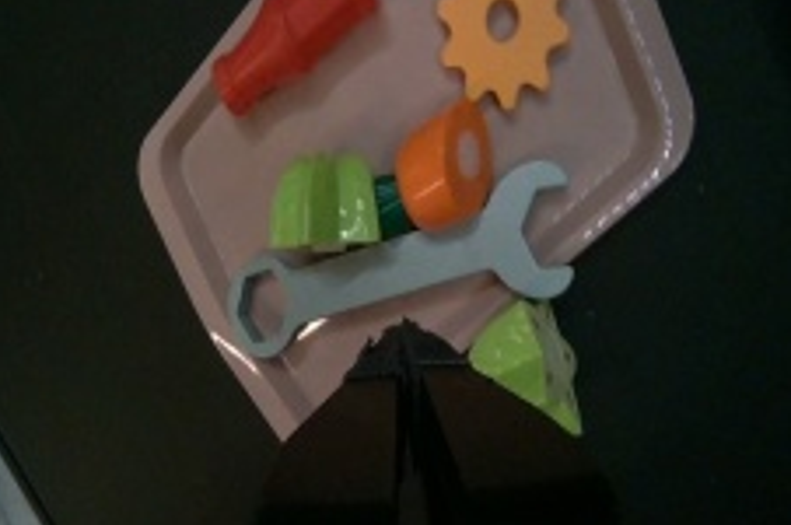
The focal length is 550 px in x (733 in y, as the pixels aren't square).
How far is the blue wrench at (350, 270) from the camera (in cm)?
25.3
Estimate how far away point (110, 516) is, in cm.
31.2
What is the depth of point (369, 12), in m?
0.224
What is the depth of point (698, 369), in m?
0.233
